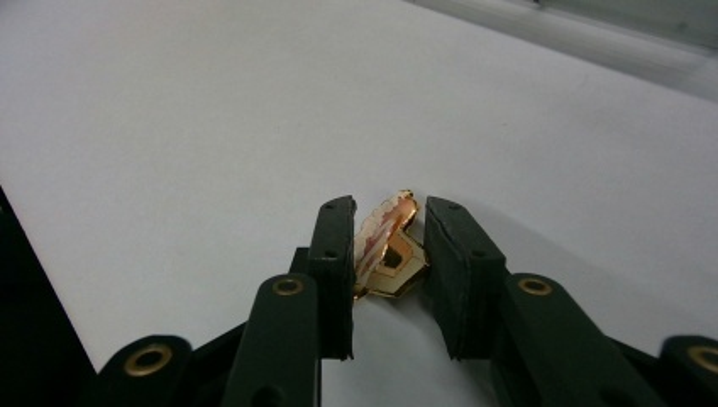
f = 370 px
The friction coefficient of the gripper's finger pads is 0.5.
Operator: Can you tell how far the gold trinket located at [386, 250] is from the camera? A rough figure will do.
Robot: From the viewpoint of this photo, the gold trinket located at [386, 250] is 10 centimeters away.
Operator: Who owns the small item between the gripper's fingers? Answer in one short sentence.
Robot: I can't tell from the photo who owns it.
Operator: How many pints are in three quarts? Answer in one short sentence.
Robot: There are six pints in three quarts.
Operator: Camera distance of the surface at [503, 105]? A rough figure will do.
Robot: The z-distance from the camera to the surface at [503, 105] is 13 centimeters.
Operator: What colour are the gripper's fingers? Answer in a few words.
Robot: Black or very dark
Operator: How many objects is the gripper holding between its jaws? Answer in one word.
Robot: One
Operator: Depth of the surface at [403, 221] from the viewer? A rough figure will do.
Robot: The camera sees the surface at [403, 221] at a depth of 11 centimeters.
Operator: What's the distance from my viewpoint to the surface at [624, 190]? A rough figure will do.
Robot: Judging by eye, the surface at [624, 190] is 11 centimeters from the camera.
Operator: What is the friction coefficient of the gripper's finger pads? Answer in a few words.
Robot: 0.5
